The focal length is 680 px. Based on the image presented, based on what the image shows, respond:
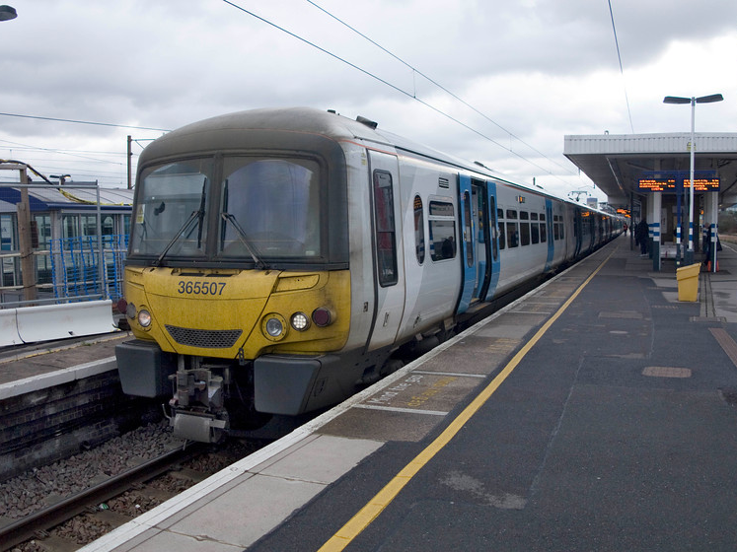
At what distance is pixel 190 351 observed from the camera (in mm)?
6269

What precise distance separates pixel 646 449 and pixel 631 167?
1037 inches

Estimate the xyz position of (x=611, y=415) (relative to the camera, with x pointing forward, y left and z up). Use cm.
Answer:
(621, -220, -126)

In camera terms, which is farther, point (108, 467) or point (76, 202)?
point (76, 202)

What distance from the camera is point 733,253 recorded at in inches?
1452

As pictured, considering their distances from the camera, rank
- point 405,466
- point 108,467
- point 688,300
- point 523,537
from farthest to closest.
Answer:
point 688,300
point 108,467
point 405,466
point 523,537

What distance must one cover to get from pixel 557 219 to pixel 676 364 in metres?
14.1

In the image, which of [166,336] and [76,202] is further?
[76,202]

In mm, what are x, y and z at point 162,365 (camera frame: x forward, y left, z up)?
(6566, 2005, -868)

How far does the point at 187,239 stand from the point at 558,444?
3790mm

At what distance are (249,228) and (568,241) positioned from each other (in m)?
20.5

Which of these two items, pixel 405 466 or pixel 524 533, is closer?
pixel 524 533

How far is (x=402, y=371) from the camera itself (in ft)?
25.6

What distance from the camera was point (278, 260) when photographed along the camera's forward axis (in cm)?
600

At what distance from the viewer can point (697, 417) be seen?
613 cm

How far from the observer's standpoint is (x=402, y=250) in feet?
24.0

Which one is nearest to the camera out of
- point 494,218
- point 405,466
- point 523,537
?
point 523,537

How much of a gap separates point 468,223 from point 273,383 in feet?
17.6

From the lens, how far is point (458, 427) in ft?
19.1

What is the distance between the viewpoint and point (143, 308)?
259 inches

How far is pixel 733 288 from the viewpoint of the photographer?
17.9 m

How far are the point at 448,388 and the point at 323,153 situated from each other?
276 cm

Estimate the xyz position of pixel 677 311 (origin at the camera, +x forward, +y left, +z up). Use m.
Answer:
(13.01, -5.85, -0.68)
